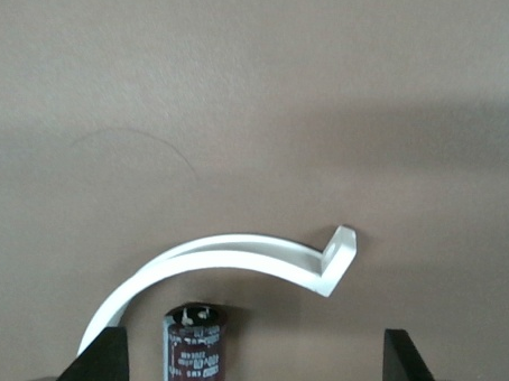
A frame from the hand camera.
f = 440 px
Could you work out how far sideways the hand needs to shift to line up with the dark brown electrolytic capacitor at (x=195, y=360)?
1.2 inches to the left.
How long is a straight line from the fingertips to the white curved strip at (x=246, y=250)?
Around 1.8 inches.
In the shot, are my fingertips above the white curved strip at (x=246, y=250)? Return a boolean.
False.
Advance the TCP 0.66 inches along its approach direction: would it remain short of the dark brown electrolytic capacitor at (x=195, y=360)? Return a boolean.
True
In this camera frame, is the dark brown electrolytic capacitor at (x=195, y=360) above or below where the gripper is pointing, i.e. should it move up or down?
Down.
